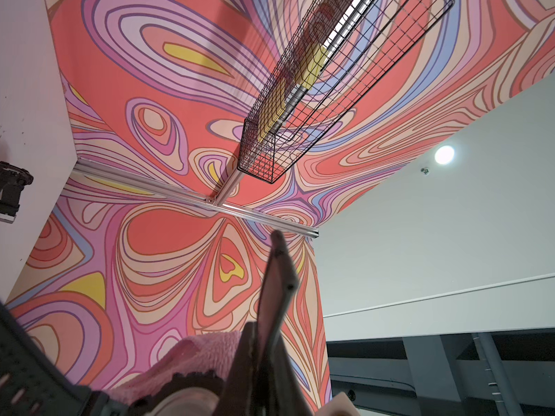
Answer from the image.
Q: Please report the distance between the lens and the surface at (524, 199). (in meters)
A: 1.397 meters
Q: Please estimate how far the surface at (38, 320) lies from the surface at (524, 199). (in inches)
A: 83.7 inches
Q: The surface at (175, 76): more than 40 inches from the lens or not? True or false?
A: False
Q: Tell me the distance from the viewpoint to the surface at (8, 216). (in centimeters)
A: 36.0 centimeters
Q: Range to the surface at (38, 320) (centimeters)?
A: 49.9 centimeters
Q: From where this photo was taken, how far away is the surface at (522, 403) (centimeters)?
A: 150.3 centimeters
